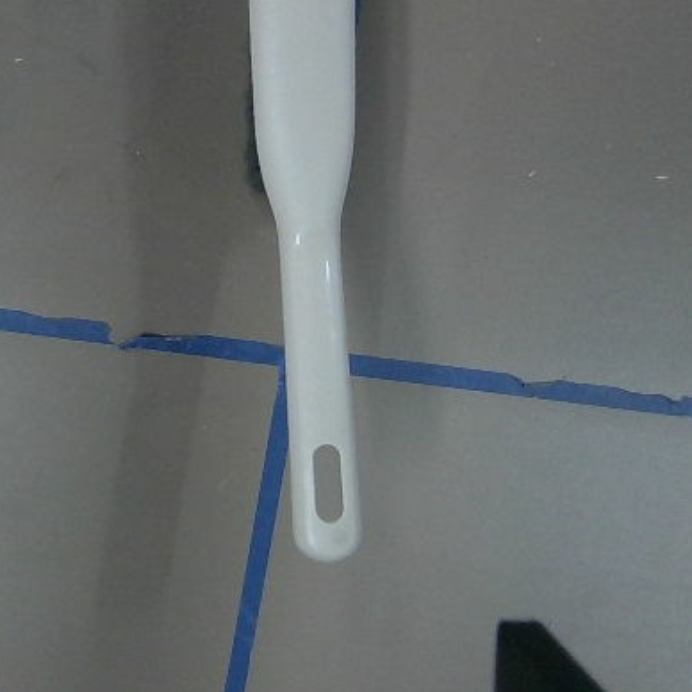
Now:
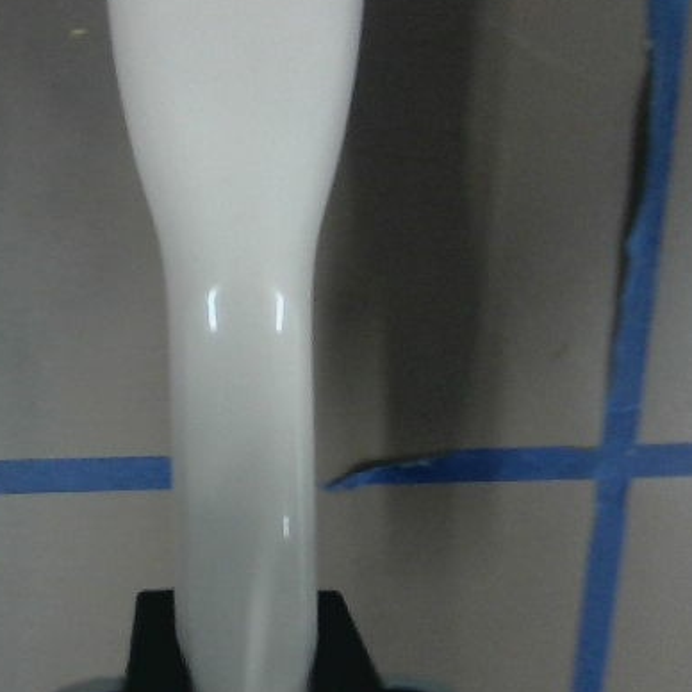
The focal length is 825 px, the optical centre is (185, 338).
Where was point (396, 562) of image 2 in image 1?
[155, 404]
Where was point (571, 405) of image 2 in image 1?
[264, 319]
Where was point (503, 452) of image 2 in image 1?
[223, 342]
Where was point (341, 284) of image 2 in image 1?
[139, 225]
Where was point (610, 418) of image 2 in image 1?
hidden
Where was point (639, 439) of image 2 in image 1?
hidden
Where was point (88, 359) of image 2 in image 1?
out of view
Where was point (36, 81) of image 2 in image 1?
out of view
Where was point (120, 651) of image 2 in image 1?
out of view
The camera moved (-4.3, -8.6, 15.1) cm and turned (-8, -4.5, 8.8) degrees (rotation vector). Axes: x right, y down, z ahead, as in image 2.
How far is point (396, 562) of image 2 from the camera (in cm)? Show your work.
In image 1: (155, 404)
Lens distortion: small
Corrected for the turn = (155, 404) rotated by (8, 4.5, -8.8) degrees = (221, 288)
Shift in y = 288 - 562 = -274 px
Pixels from centre = 288 - 338 = -50 px
Depth = (focal length * move down - pixels from centre * move ahead) / shift = (825 * (-8.6) - (-50) * 15.1) / (-274) = (-7095 - (-755)) / (-274) = -6340 / (-274) = 23.1 cm
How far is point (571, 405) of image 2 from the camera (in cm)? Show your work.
In image 1: (264, 319)
Lens distortion: small
Corrected for the turn = (264, 319) rotated by (8, 4.5, -8.8) degrees = (319, 185)
Shift in x = 319 - 571 = -252 px
Pixels from centre = 319 - 185 = 134 px
Depth = (focal length * move right - pixels from centre * move ahead) / shift = (825 * (-4.3) - 134 * 15.1) / (-252) = (-3547.5 - 2023.4) / (-252) = -5570.9 / (-252) = 22.1 cm
